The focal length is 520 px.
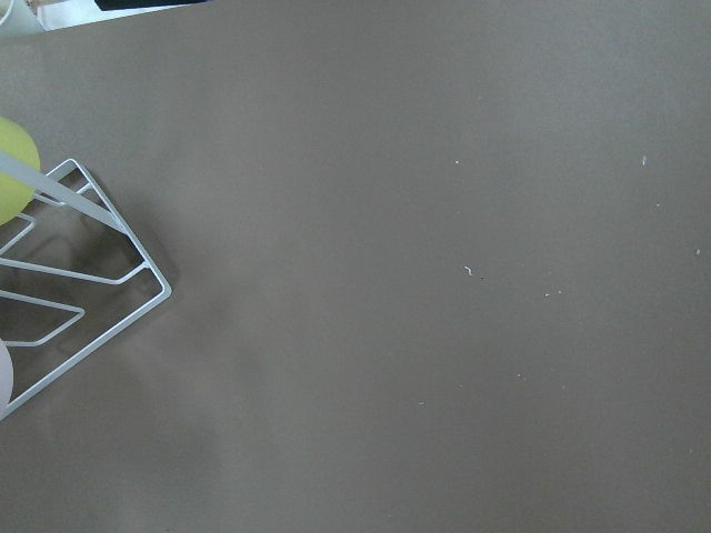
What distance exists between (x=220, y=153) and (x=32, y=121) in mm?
157

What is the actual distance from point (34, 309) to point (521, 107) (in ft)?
1.342

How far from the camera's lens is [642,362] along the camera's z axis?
1.247ft

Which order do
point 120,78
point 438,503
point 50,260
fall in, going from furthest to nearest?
point 120,78 → point 50,260 → point 438,503

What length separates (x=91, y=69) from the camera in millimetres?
425

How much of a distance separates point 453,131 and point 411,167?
4.5 cm

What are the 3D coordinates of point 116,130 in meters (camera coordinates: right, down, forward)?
(-0.193, -0.112, 0.416)

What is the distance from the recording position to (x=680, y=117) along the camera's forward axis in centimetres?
41.3

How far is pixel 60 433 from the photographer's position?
375 millimetres

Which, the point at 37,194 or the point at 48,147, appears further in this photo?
the point at 48,147

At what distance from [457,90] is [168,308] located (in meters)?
0.285

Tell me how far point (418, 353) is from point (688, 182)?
252 mm

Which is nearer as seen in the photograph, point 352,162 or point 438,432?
point 438,432

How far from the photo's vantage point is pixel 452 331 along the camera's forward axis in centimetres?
38.5

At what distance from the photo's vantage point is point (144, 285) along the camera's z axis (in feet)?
1.282

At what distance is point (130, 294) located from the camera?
39.0cm

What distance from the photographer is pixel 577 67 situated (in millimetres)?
422

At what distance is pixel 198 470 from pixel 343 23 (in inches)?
14.50

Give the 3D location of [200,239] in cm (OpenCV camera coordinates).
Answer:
(-12.0, -2.3, 39.9)

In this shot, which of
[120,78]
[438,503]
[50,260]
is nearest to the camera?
[438,503]

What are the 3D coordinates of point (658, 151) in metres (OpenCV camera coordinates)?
(0.239, -0.094, 0.408)

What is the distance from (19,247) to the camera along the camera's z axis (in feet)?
1.303

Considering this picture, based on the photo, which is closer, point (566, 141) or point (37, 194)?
point (37, 194)
